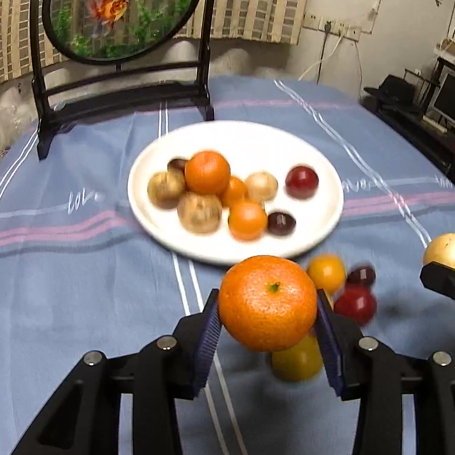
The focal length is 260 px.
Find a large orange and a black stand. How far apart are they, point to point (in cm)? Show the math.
Large orange: pixel (267, 298), depth ≈ 9.6 cm
Black stand: pixel (184, 94), depth ≈ 44.6 cm
Offset across the image ≈ 34.2 cm
Depth offset = 44.6 - 9.6 = 35.0 cm
Distance = sqrt(offset across the image^2 + depth offset^2) = sqrt(34.2^2 + 35.0^2) = 48.9 cm
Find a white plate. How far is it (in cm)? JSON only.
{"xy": [251, 148], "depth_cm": 36.8}
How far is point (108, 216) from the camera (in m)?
0.24
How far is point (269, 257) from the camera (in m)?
0.11
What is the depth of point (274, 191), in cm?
29.4
